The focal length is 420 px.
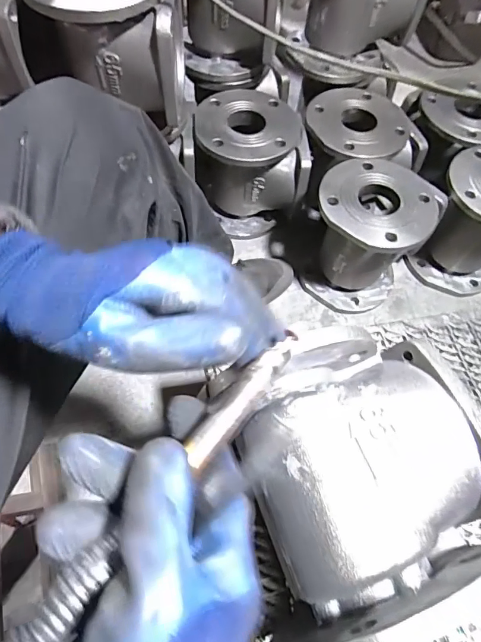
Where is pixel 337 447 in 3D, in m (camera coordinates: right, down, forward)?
(0.070, 0.092, 0.304)

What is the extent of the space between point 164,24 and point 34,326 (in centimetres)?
47.8

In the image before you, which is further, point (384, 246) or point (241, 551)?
point (384, 246)

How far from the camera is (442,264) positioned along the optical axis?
2.575 feet

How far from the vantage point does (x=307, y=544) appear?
11.54 inches

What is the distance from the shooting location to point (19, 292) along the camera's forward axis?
217mm

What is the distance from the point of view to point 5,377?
1.044 feet

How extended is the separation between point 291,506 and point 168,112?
55.3 cm

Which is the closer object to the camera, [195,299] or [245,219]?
[195,299]

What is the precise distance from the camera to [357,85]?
30.10 inches

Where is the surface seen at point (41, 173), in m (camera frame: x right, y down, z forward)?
(-0.145, -0.107, 0.305)

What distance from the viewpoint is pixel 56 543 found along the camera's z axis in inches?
6.97

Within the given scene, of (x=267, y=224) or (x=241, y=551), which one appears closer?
(x=241, y=551)

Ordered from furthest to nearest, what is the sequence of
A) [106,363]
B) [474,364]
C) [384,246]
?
[384,246], [474,364], [106,363]

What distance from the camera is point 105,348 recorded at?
205mm

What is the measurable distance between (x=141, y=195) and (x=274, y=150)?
390 mm

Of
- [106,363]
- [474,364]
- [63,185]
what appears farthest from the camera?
[474,364]

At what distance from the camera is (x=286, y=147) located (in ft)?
2.249

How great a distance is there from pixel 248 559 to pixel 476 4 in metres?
1.348

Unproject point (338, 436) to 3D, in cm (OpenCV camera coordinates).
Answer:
(7.2, 8.4, 30.8)

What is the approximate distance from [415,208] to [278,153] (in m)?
0.230

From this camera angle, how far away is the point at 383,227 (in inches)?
23.96

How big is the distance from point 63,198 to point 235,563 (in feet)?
0.894
